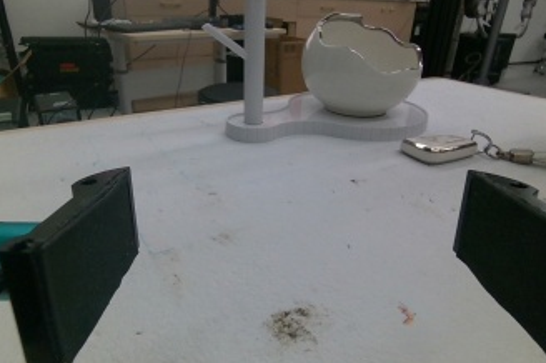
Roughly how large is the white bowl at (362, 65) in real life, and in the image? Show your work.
Actual span: about 12.4 cm
Opposite edges: (306, 41), (405, 96)
Apparent span = sqrt((405 - 306)^2 + (96 - 41)^2) = 113 px
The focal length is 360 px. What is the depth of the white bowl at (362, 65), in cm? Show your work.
Distance from the camera = focal length * actual span / apparent span = 360 * 12.4 / 113 = 39.5 cm
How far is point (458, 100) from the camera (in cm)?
55.7
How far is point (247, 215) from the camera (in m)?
0.245
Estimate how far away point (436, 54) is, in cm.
147.0
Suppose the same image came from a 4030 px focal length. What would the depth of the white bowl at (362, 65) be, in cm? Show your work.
Distance from the camera = focal length * actual span / apparent span = 4030 * 12.4 / 113 = 442.2 cm
